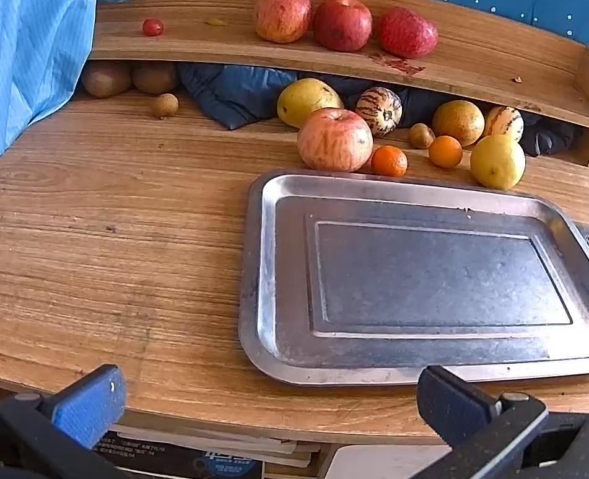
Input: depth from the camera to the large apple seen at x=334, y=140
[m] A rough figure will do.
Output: Depth: 0.39 meters.
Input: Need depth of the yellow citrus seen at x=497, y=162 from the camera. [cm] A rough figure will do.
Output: It's about 41 centimeters away.
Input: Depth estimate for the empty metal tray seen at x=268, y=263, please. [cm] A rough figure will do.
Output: It's 32 centimeters away.
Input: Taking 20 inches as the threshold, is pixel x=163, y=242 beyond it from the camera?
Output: No
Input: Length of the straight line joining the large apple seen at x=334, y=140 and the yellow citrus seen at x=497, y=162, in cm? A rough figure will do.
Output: Around 16 centimeters.
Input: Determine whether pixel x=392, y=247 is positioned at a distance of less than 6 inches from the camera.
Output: No
